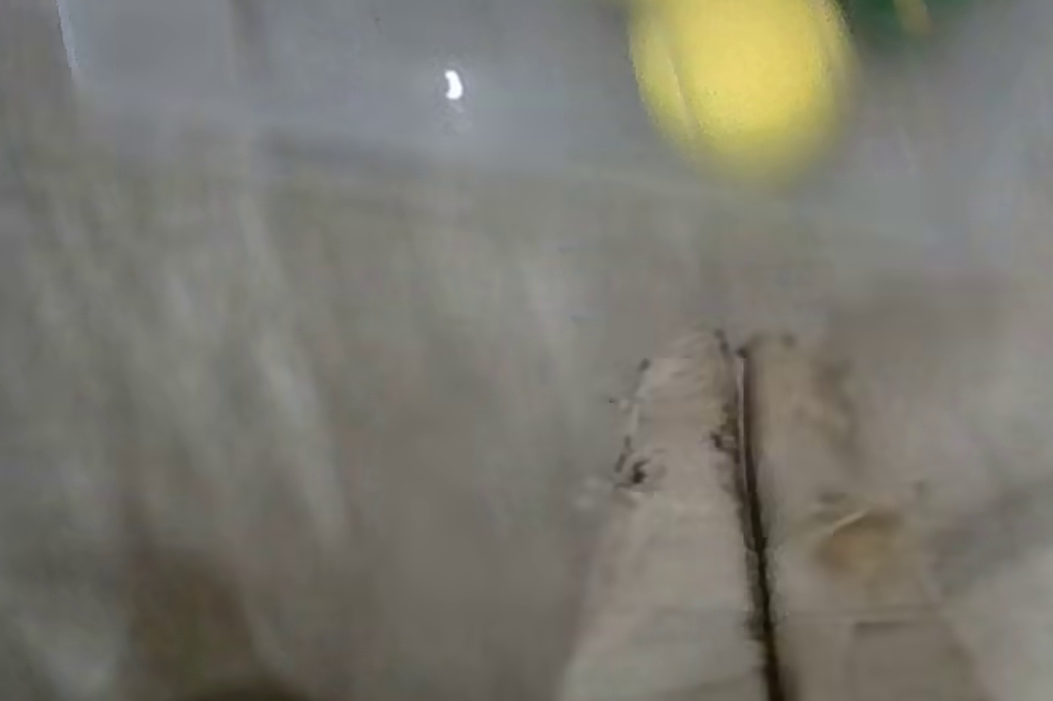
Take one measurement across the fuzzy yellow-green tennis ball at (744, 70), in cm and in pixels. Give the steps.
Real span: about 6.2 cm
Edges: (662, 131), (835, 3)
Span in the image = sqrt((835 - 662)^2 + (131 - 3)^2) = 215 px
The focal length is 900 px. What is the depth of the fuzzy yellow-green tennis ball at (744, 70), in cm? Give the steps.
Distance from the camera = focal length * real span / span in the image = 900 * 6.2 / 215 = 26.0 cm
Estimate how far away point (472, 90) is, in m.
0.32
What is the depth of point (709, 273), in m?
0.35
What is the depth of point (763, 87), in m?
0.26
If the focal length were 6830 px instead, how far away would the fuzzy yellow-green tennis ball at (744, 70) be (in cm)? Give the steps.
Distance from the camera = focal length * real span / span in the image = 6830 * 6.2 / 215 = 197.0 cm
